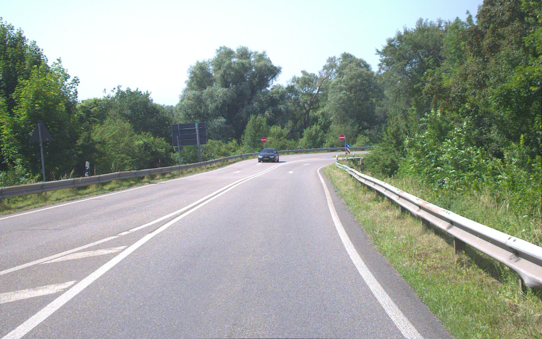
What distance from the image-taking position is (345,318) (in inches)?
357

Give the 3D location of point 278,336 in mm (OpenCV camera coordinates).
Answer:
(78, 1458, 8360)

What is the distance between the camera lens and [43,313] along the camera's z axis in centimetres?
935

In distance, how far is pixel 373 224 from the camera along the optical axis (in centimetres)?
1960

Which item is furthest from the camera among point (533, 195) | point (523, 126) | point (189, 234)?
point (523, 126)

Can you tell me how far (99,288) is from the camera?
35.9 ft

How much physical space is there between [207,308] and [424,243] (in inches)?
261

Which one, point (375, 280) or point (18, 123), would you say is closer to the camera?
point (375, 280)

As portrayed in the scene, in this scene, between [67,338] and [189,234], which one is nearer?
[67,338]

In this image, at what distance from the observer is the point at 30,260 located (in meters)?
13.9

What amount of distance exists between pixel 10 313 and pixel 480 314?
14.6 ft

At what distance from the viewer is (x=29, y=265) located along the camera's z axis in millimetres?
13125

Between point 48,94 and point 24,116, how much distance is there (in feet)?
5.07

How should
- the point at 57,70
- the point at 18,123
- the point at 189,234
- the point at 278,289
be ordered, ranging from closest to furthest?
the point at 278,289
the point at 189,234
the point at 18,123
the point at 57,70

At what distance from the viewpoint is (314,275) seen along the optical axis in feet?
40.2

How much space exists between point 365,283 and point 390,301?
4.64 ft

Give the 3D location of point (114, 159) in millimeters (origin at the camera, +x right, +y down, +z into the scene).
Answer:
(-9274, -419, 58066)

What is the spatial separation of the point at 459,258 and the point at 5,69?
1649 inches

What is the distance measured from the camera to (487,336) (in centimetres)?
786

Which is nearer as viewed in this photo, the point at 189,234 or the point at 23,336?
the point at 23,336

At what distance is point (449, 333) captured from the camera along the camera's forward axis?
329 inches

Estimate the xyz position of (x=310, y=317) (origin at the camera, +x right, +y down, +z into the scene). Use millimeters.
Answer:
(404, 1454, 9339)

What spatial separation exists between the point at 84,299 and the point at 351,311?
2.80 m
